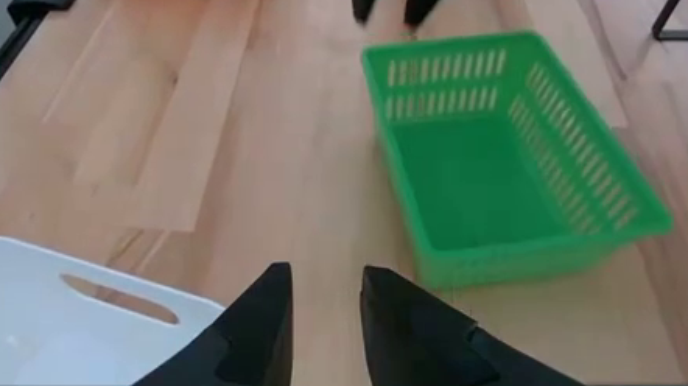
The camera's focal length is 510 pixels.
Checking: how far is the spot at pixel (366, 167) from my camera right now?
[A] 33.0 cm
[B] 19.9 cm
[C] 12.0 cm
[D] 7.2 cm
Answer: A
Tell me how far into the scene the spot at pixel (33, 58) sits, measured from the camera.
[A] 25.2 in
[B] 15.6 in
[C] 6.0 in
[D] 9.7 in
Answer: B
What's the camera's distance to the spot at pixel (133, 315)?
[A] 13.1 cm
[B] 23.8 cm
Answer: B
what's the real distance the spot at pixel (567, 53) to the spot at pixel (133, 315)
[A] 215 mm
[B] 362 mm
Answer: B
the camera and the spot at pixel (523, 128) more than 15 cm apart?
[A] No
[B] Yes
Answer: B
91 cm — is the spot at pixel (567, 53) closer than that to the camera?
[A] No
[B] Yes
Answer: B
